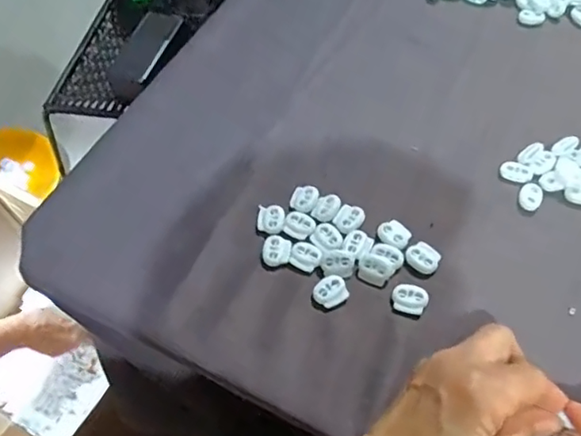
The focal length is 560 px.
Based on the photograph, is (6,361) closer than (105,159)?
No

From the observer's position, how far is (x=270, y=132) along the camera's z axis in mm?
445

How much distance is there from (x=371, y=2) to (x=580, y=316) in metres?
0.339

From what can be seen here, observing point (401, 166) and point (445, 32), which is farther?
point (445, 32)

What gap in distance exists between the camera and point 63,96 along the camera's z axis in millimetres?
734

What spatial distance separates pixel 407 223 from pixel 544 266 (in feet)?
0.306

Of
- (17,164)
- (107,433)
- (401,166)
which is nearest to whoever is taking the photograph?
(401,166)

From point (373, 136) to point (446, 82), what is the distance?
86mm

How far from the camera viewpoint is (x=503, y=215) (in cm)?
38.9

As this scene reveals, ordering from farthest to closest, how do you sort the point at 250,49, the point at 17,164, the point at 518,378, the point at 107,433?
the point at 17,164 → the point at 107,433 → the point at 250,49 → the point at 518,378

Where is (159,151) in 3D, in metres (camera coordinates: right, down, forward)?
(-0.100, -0.051, 0.425)

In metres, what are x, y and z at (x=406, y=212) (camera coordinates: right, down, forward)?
(0.082, -0.004, 0.394)

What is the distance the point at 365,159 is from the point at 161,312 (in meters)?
0.187

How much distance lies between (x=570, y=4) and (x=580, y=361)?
0.331 meters

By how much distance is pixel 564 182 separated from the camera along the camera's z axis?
15.49 inches

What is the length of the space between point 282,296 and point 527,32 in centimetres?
32.9

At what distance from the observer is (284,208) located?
1.304ft

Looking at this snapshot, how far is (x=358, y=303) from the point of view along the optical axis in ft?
1.168

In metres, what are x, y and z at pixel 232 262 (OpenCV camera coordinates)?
(-0.040, 0.031, 0.381)

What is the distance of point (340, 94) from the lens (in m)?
0.465

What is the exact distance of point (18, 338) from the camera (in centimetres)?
75.3

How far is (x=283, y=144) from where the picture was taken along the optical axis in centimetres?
43.7

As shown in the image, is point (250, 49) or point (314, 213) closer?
point (314, 213)
